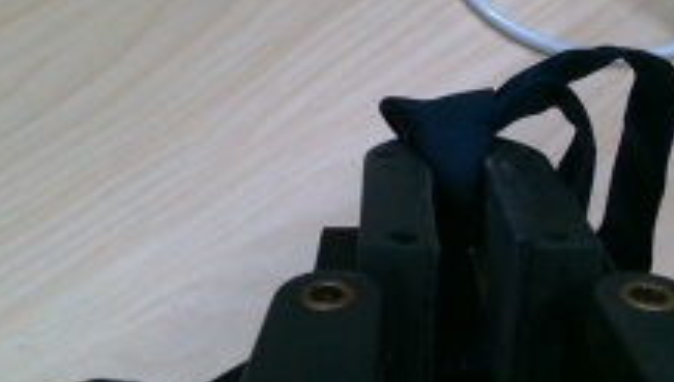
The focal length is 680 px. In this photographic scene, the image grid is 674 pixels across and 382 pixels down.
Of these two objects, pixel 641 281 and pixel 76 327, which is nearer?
pixel 641 281

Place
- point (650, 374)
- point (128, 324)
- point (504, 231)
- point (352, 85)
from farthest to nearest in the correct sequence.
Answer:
point (352, 85) > point (128, 324) > point (504, 231) > point (650, 374)

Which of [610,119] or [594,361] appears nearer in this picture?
[594,361]

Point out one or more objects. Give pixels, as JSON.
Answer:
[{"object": "dark navy fabric bow tie", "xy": [476, 128]}]

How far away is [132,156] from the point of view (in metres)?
0.257

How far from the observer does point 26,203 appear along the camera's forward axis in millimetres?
255

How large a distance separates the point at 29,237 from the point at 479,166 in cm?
19.1

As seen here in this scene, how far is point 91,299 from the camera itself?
23.7cm

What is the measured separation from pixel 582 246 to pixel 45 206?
0.220 metres

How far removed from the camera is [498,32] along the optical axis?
0.852 ft

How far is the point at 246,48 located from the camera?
27.1cm

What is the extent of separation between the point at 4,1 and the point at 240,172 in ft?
0.442

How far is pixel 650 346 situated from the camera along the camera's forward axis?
0.064 metres

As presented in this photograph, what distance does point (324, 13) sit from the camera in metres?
0.274

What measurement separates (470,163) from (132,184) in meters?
0.169

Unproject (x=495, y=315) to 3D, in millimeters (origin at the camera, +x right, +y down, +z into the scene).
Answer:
(22, 17, 92)

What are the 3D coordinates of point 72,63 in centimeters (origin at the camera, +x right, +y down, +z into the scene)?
(-10.3, -5.0, 27.8)

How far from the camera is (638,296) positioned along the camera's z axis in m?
0.074
